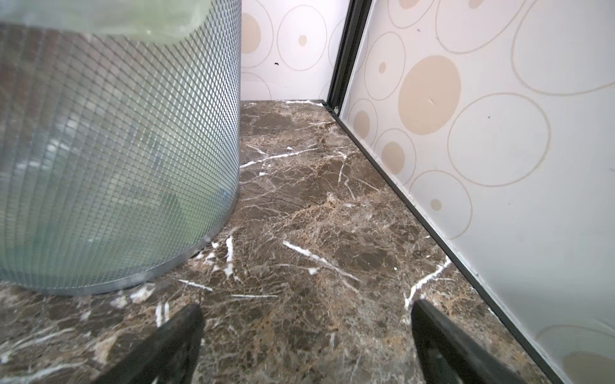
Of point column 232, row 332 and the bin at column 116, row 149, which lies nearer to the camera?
It's the bin at column 116, row 149.
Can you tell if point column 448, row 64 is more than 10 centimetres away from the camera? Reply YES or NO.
YES
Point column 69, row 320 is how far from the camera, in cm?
Roughly 15.4 centimetres from the viewpoint.
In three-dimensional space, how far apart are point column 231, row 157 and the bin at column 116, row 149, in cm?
About 8.9 centimetres.
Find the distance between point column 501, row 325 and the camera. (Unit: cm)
The depth is 20.7 centimetres.
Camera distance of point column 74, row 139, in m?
About 0.103 metres from the camera.
